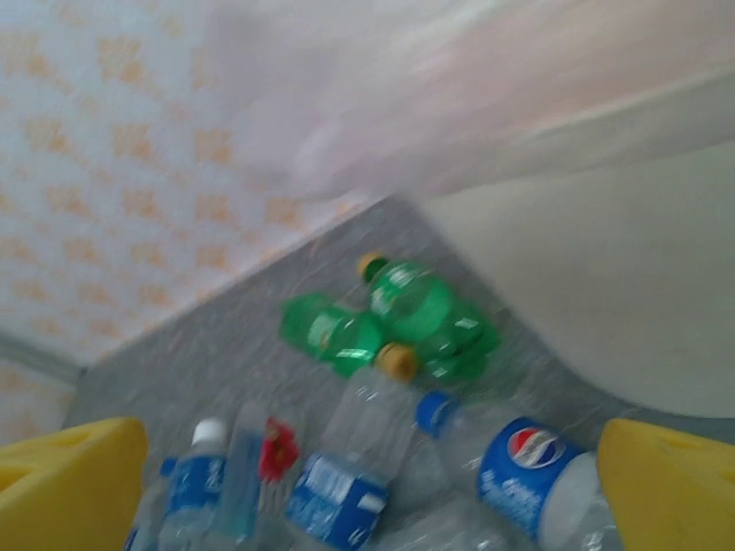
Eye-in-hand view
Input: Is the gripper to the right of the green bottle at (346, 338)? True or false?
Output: true
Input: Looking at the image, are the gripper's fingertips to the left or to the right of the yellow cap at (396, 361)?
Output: left
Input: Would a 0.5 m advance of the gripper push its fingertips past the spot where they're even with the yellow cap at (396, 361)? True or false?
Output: true
